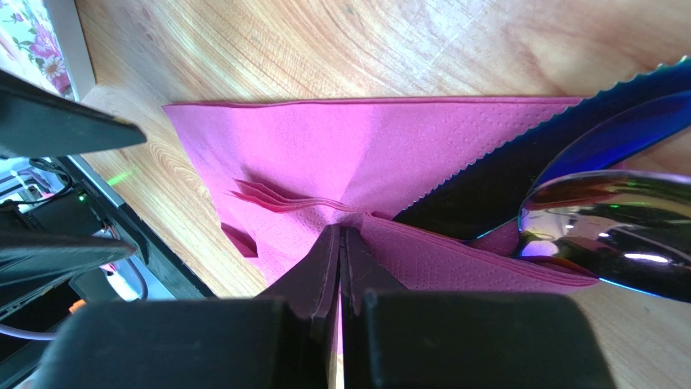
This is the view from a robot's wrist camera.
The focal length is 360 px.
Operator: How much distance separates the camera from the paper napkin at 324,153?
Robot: about 13.0 centimeters
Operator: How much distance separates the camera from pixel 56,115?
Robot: about 16.9 centimeters
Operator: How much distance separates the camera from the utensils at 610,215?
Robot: about 7.6 centimeters
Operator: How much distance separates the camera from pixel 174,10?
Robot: about 14.1 centimeters
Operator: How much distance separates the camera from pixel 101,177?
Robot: about 41.2 centimeters
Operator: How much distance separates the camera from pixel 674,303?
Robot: about 8.4 centimeters
